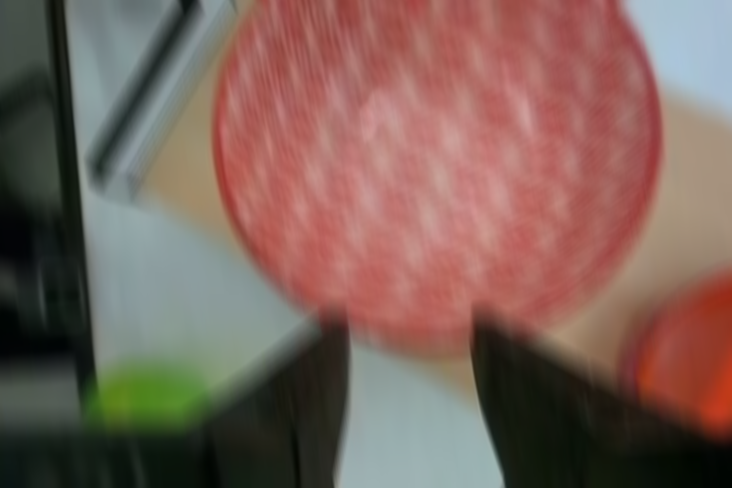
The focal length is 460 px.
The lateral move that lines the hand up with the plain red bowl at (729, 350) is 164 millimetres to the right.
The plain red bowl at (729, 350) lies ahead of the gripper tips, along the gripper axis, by 93 millimetres.
